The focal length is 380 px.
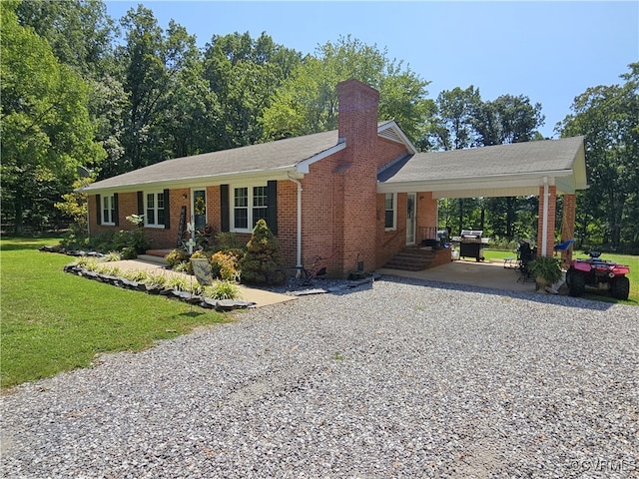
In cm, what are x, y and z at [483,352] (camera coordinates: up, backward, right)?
(-155, -514, 224)

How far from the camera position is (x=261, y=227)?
9.52 meters

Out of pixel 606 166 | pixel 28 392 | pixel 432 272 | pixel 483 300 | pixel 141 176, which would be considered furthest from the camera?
pixel 606 166

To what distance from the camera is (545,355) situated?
198 inches

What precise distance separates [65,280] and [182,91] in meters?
26.6

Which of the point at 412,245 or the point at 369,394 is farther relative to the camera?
the point at 412,245

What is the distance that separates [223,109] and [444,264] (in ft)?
86.5

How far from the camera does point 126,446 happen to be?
294 cm

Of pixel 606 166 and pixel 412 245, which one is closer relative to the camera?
pixel 412 245

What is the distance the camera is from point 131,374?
169 inches

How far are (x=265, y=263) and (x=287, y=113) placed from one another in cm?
2330

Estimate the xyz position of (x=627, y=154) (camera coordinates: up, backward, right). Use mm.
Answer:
(6499, -28656, 23451)

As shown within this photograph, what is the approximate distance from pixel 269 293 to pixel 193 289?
168 centimetres

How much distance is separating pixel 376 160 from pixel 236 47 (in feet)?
119

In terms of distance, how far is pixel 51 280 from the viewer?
949 centimetres

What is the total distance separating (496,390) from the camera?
4012 millimetres

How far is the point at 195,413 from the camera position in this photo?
3.45m

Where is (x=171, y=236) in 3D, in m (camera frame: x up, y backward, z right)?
(0.13, -14.23, -5.61)

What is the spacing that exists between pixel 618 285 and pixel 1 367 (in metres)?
11.4

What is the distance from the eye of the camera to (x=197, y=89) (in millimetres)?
32500

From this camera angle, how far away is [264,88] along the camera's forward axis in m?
36.2

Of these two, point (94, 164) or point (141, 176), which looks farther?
point (94, 164)

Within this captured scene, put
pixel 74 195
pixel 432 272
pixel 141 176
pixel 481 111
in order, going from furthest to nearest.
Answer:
pixel 481 111 → pixel 74 195 → pixel 141 176 → pixel 432 272
